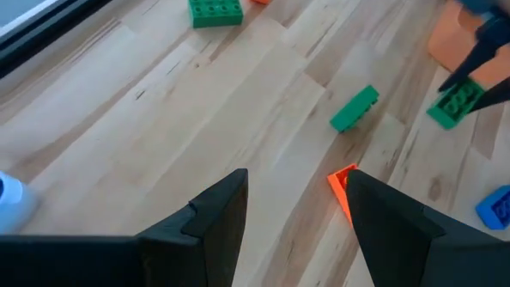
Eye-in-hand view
- Which half of the photo could you skip when looking for the blue block at (502, 205), left or right?
Options: left | right
- left
- For someone opposite the camera, to bring the green block at (215, 10) closer to the blue block at (502, 205), should I say move it to your right or left?
Options: right | left
- left
- With scissors working down from the picture's top, which of the green block at (215, 10) or the blue block at (502, 205) do they reach first?
Options: the green block | the blue block
- the green block
